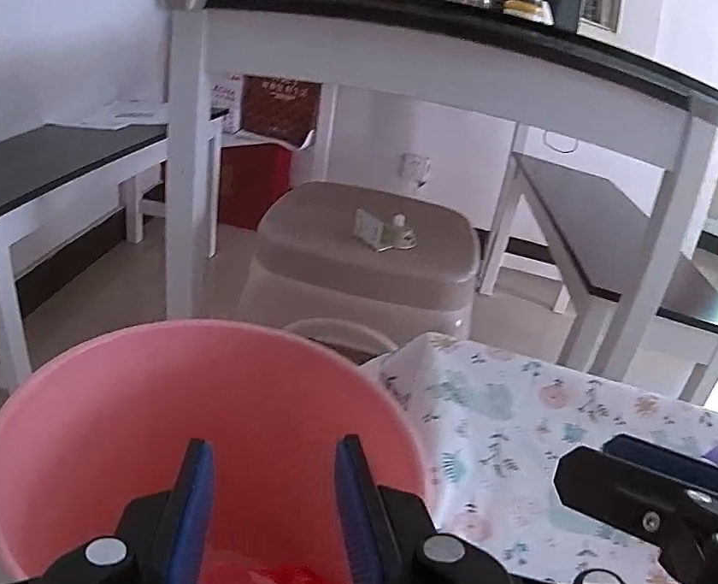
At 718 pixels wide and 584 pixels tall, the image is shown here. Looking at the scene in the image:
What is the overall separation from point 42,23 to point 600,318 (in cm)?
125.0

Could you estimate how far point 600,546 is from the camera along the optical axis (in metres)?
0.267

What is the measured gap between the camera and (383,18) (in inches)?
19.62

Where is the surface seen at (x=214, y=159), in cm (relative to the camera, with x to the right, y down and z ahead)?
(-38.9, -37.0, 138.9)

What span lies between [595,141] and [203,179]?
46.9 centimetres

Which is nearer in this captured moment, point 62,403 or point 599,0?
point 62,403

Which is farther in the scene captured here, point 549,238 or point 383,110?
point 383,110

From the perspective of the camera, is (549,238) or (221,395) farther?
(549,238)

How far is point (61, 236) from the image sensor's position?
4.112 ft

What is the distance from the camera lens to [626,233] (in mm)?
943

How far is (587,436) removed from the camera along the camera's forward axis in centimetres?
35.5

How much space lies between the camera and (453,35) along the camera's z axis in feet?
1.640

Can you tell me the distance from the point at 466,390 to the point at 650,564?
0.181 metres

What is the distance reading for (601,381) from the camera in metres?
0.395

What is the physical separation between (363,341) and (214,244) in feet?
3.645

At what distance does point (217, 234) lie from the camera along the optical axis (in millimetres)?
1679

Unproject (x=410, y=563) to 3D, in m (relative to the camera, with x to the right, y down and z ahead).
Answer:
(0.010, 0.044, 0.078)

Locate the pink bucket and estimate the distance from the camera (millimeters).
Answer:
(77, 425), 271 millimeters
